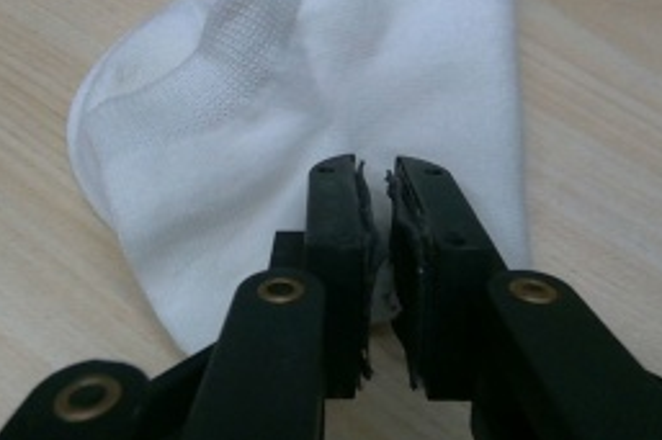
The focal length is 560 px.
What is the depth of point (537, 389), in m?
0.05
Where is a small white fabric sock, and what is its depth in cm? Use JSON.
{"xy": [343, 55], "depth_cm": 10.8}
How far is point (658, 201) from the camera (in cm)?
12.0
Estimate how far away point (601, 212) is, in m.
0.12
